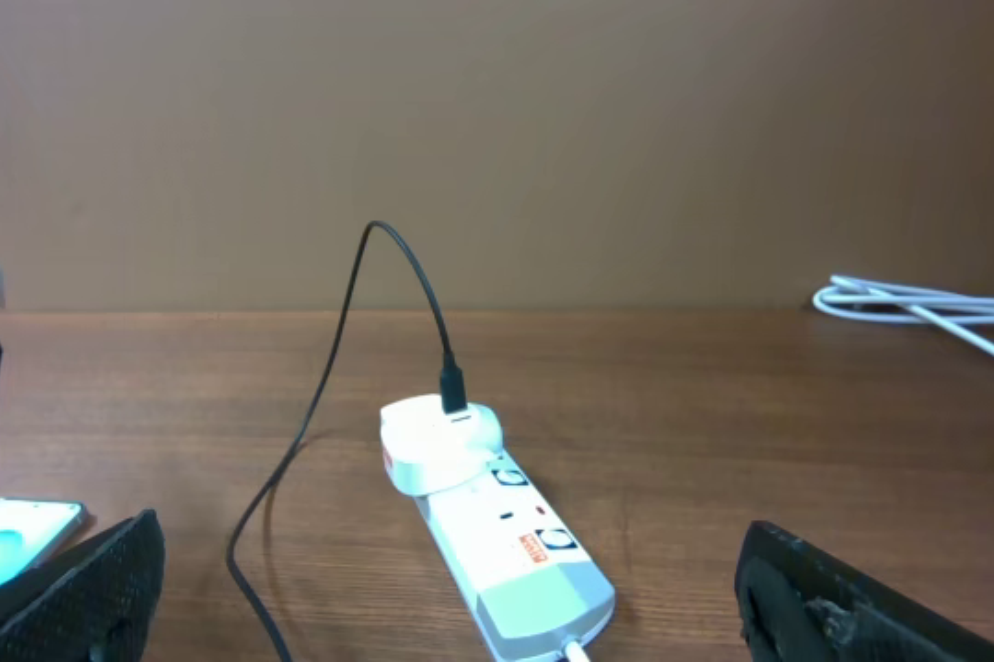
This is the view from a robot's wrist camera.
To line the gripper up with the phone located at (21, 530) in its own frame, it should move 0.258 m left and 0.185 m down.
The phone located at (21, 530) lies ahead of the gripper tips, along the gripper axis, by 0.198 m.
